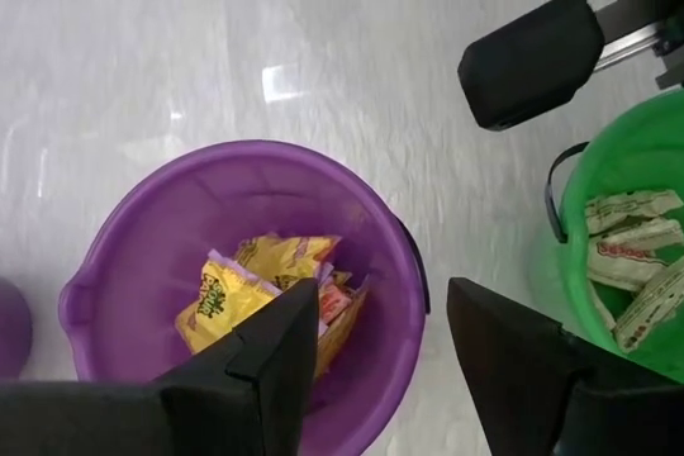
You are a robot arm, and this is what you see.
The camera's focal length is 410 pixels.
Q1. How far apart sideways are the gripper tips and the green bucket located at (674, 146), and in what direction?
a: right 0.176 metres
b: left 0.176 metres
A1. a

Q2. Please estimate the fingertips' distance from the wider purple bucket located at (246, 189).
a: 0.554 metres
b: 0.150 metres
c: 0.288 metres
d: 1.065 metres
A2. b

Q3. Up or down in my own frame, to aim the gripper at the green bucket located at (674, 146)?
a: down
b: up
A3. b

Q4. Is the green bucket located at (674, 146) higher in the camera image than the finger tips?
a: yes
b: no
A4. a

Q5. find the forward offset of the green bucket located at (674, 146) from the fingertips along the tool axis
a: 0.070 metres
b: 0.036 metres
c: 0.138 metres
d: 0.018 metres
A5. c

